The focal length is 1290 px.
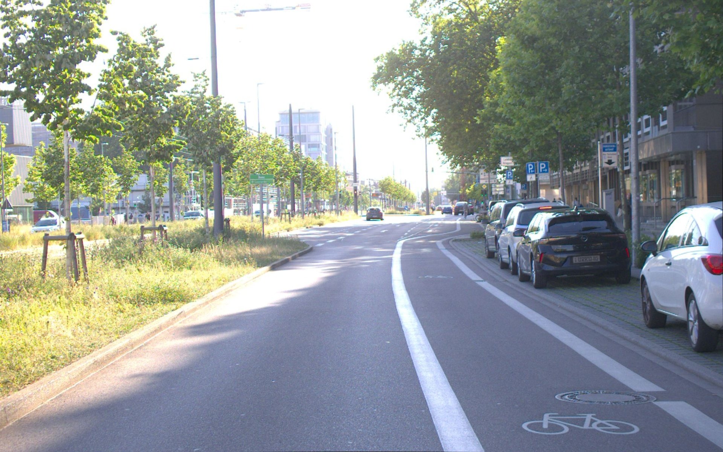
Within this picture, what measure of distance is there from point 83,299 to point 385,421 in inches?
468

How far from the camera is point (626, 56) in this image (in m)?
30.0

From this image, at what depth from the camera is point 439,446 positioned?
28.0 ft

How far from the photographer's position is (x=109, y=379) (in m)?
12.0

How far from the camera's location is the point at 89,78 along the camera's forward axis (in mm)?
21955

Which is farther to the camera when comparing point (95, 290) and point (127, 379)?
point (95, 290)

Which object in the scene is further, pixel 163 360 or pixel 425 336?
pixel 425 336

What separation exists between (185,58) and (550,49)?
9.07m

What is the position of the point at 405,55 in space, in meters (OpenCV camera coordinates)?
(2.75, -9.67, 75.93)

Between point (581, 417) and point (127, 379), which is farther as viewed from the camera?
point (127, 379)

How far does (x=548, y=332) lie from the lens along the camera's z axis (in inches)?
632

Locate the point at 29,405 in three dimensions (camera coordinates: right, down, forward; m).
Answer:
(-2.43, 1.35, 9.50)

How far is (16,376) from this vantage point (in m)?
11.2

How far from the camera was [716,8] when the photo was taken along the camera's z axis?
2099cm

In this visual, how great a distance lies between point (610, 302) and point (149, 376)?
32.7 ft

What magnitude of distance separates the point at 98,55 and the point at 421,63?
55190mm

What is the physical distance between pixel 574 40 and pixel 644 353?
17.9 meters

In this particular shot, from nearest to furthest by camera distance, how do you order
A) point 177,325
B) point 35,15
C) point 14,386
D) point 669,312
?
point 14,386, point 669,312, point 177,325, point 35,15

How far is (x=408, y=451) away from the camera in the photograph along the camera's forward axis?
8.34m

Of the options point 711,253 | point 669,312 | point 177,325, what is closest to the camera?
point 711,253

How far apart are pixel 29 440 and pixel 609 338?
27.5ft

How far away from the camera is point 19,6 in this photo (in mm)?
22219

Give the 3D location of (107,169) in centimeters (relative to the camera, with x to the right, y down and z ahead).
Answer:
(-1548, -319, 7951)
